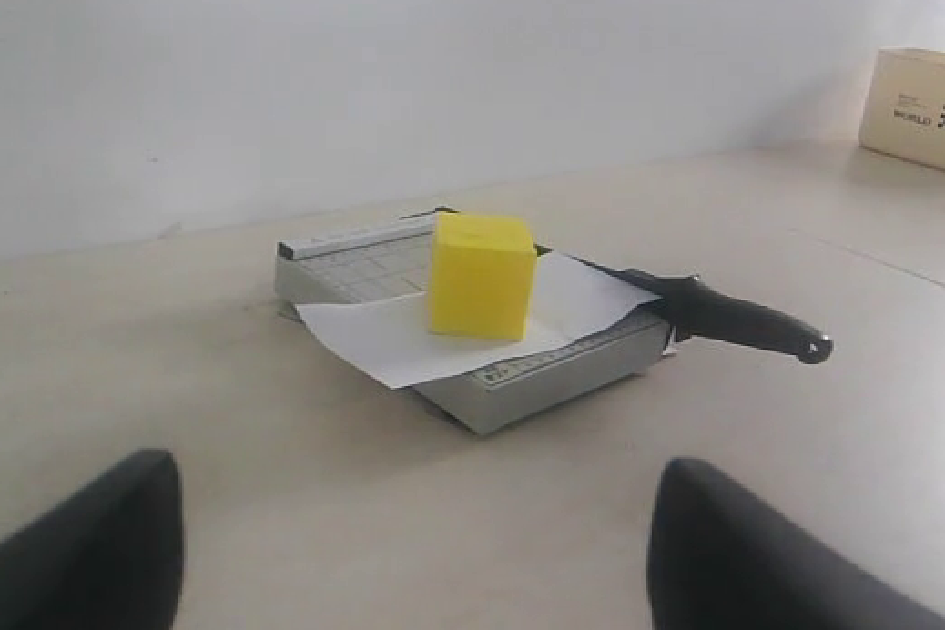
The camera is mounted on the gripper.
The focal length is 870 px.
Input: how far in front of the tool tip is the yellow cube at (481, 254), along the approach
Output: The approach depth from the fingertips to the yellow cube at (481, 254) is about 0.405 metres.
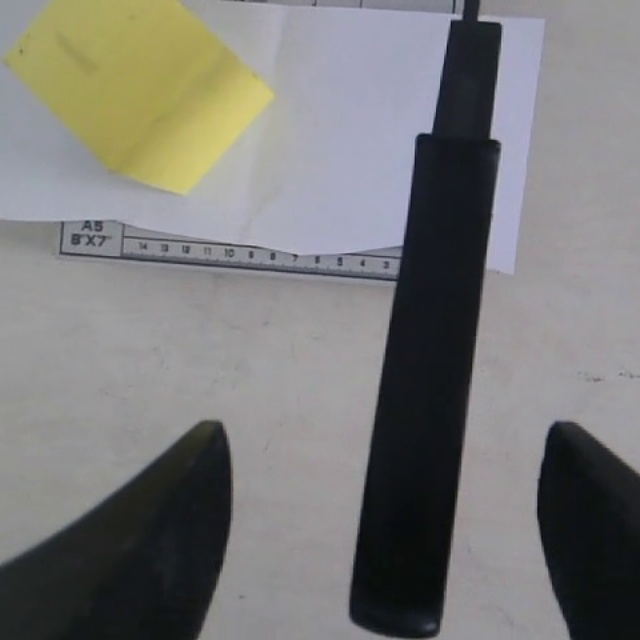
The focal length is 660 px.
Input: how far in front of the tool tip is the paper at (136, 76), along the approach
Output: The approach depth from the fingertips to the paper at (136, 76) is about 0.148 metres.
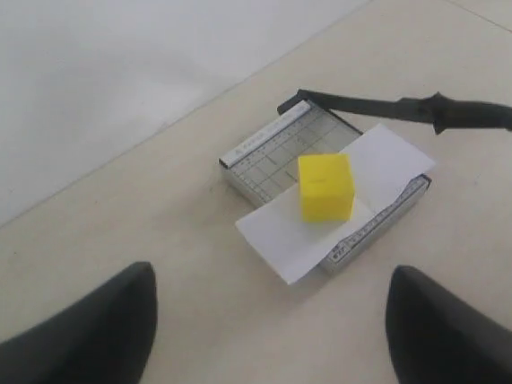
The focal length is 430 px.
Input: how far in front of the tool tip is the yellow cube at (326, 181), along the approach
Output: The approach depth from the fingertips to the yellow cube at (326, 181) is about 0.377 metres.
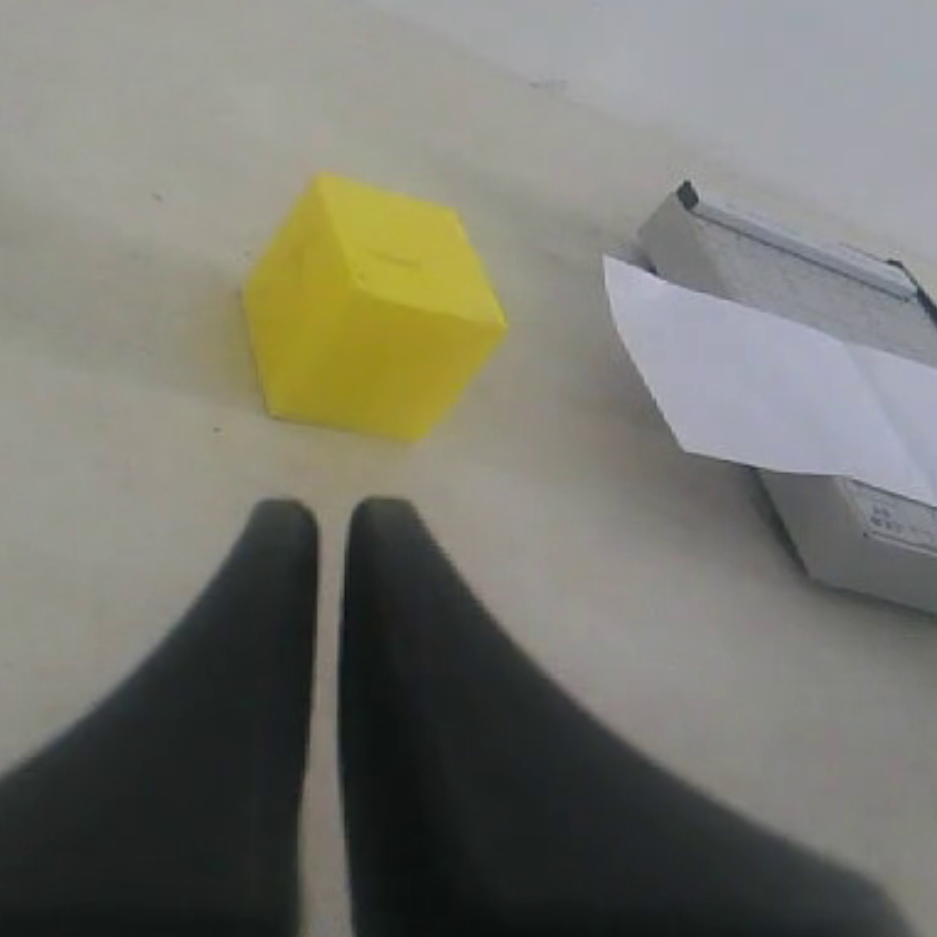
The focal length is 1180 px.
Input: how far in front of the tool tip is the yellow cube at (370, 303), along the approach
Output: The approach depth from the fingertips to the yellow cube at (370, 303) is about 0.238 metres.
